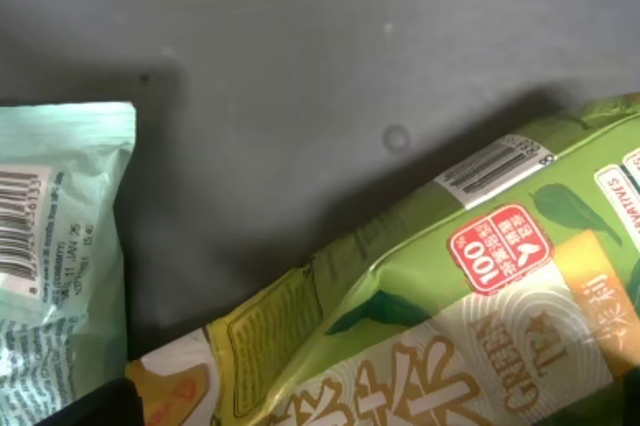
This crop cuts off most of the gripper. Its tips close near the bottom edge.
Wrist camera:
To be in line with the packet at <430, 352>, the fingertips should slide 0.4in to the right.
